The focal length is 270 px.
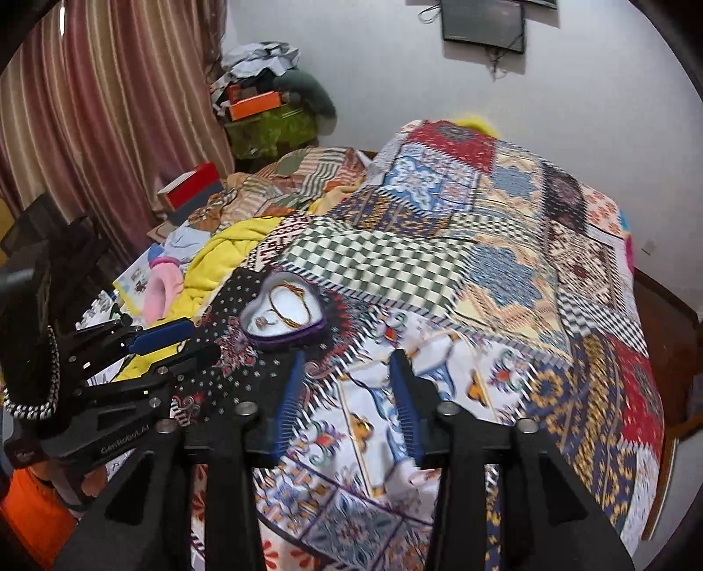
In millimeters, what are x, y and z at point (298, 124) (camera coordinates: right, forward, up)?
(-268, 1421, 1016)

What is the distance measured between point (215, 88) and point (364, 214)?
170.1cm

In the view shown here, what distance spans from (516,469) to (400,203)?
1.793 feet

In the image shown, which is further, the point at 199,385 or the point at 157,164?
the point at 157,164

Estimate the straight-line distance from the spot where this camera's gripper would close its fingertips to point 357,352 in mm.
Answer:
171

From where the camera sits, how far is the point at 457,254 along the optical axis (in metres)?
0.353

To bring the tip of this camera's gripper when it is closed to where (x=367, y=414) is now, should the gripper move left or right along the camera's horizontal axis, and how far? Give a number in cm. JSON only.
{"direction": "right", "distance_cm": 2.4}

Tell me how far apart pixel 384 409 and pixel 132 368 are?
1.865 feet

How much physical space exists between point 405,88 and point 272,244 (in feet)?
4.299

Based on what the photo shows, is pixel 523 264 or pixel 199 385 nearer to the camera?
pixel 199 385

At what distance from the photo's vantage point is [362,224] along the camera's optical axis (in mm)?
508

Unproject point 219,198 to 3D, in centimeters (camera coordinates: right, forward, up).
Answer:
(-42.5, 83.7, 32.0)

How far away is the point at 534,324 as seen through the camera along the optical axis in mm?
274

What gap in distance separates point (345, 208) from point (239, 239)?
9.36 inches

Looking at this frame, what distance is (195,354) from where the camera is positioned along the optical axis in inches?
6.45

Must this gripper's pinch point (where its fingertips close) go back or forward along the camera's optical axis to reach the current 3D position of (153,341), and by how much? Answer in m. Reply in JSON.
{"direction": "forward", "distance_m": 0.029}

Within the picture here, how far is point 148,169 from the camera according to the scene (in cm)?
121.9

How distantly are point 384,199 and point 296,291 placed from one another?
317mm

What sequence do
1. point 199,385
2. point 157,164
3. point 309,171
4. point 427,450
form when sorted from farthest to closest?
point 157,164 > point 309,171 > point 199,385 > point 427,450

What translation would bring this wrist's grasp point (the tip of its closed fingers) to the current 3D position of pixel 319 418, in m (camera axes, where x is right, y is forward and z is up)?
(-0.024, 0.118, -0.090)

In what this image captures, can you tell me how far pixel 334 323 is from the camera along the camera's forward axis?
0.327 meters

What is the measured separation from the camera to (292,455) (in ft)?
0.716

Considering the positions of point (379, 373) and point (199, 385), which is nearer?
point (379, 373)

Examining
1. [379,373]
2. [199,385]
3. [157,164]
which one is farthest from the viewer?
[157,164]

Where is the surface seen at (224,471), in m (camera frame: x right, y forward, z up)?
(-0.029, 0.052, -0.045)

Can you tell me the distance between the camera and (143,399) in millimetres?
108

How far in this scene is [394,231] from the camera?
505 millimetres
